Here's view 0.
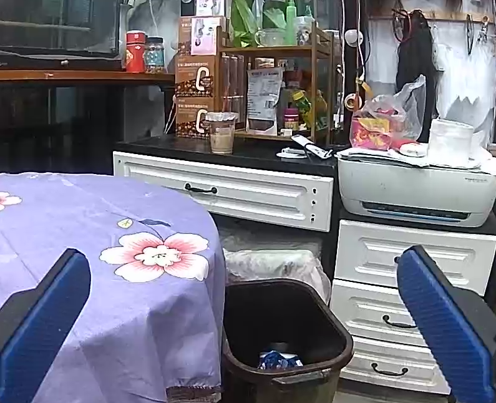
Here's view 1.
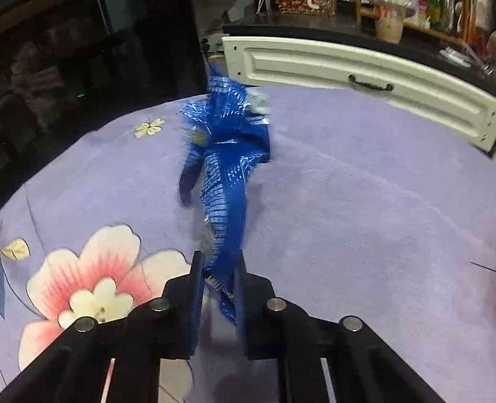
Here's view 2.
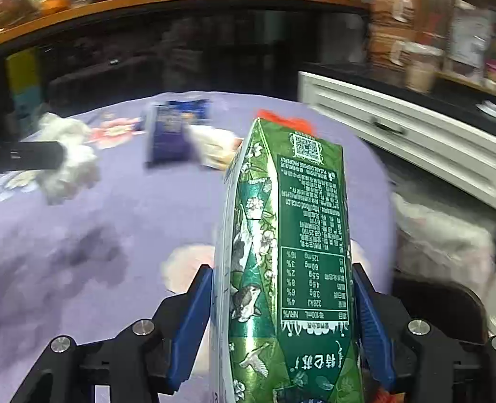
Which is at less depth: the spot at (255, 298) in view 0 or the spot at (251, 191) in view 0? Closer: the spot at (255, 298) in view 0
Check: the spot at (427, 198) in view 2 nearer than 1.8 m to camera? Yes
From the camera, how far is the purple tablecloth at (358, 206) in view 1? The depth is 0.178 m.
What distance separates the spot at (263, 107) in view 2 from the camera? Somewhere near 0.568 m.
